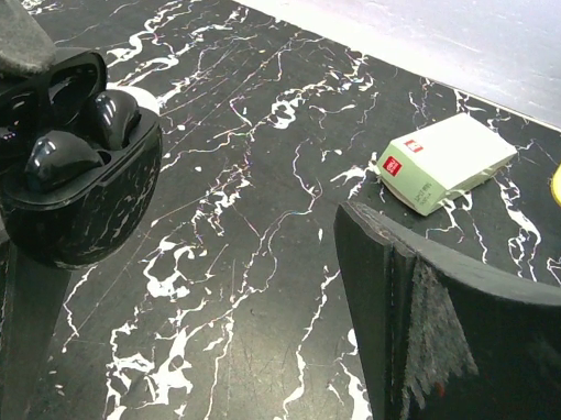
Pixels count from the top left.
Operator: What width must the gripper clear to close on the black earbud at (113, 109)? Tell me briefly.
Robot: Approximately 1.1 cm.
